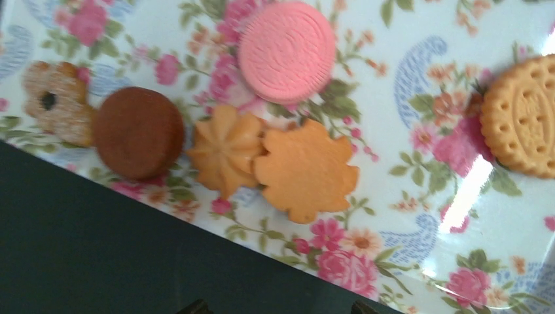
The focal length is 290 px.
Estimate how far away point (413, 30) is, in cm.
12.3
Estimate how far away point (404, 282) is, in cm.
12.4
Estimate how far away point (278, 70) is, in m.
0.129
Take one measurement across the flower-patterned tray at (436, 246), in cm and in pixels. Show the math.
True span ≈ 21.8 cm
Opposite edges: (38, 156), (493, 156)
Apparent span = 493 - 38 = 455 px
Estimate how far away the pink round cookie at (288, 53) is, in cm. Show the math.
True span ≈ 4.5 cm
Opposite edges: (238, 53), (334, 53)
Apparent span = 334 - 238 = 96 px
Distance = focal length · true span / apparent span = 290 · 4.5 / 96 = 13.6 cm
